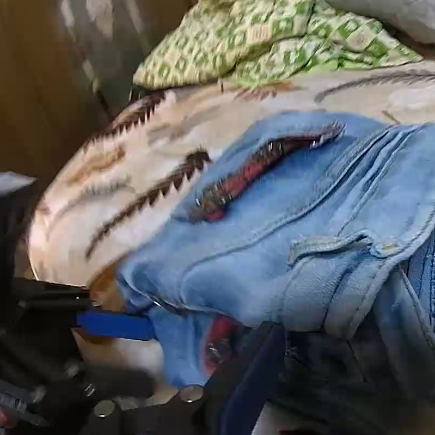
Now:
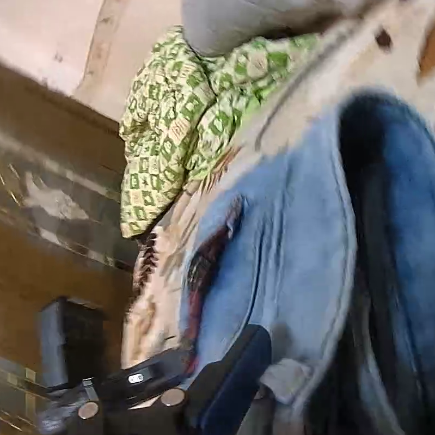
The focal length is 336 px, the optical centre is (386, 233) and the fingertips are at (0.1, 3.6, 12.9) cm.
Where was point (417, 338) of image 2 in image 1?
out of view
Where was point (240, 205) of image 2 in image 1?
[338, 132]
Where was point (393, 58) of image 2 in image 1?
out of view
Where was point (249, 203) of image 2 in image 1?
[344, 135]
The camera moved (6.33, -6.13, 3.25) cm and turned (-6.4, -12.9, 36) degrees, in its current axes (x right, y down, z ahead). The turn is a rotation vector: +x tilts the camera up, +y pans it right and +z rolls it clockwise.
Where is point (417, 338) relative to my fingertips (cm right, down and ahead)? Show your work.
Match in image 1: out of view, so can't triangulate
Depth ~ 12.4 cm
Right of the camera = (x - centre x) * depth / focal length = (417 - 386) * 12.4 / 336 = 1.1 cm
Down from the camera = (y - centre y) * depth / focal length = (338 - 233) * 12.4 / 336 = 3.9 cm
Offset = (right, down, depth) - fingertips = (1.1, 3.9, 12.4) - (0.1, 3.6, 12.9) = (1.0, 0.3, -0.5) cm
Between the fingers? yes
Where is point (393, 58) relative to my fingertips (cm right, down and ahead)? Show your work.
Match in image 1: out of view, so can't triangulate
Depth ~ 28.8 cm
Right of the camera ~ 0.7 cm
Down from the camera ~ -16.7 cm
Offset = (right, down, depth) - fingertips = (0.7, -16.7, 28.8) - (0.1, 3.6, 12.9) = (0.6, -20.3, 15.9) cm
Between the fingers? no
